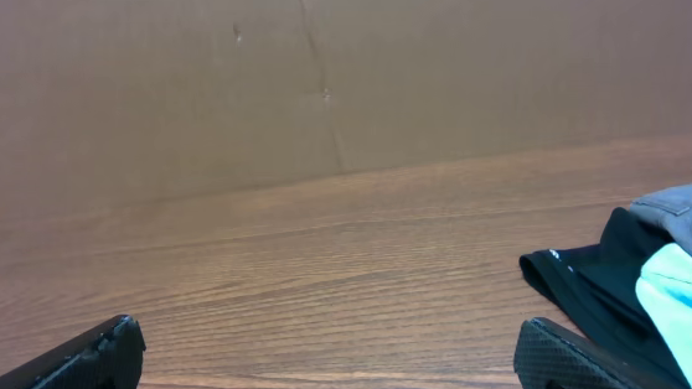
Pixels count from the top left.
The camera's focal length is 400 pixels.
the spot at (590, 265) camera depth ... 33.7 cm
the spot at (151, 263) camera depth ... 51.4 cm
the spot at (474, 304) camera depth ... 34.7 cm
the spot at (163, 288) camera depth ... 45.6 cm
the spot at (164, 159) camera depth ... 66.1 cm
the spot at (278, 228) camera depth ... 53.0 cm
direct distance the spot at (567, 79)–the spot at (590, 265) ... 30.6 cm
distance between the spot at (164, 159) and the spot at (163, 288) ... 28.1 cm
